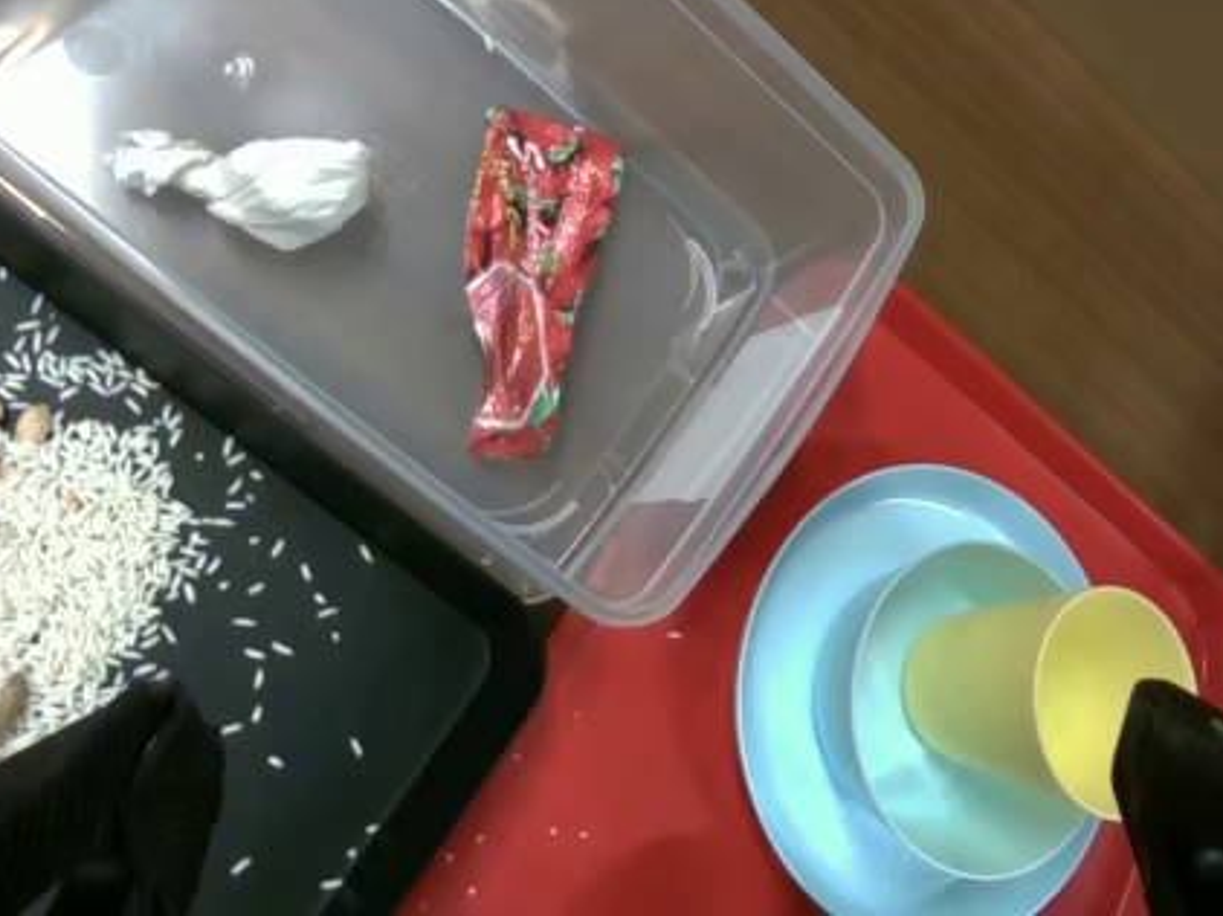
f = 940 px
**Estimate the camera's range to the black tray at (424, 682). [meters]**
Approximately 0.319 meters

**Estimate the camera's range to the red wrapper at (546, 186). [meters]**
Approximately 0.361 meters

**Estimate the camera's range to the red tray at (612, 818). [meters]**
Approximately 0.334 meters

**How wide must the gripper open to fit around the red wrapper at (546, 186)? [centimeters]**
Approximately 4.1 centimeters

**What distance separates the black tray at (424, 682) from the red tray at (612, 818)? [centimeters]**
Approximately 8.4 centimeters

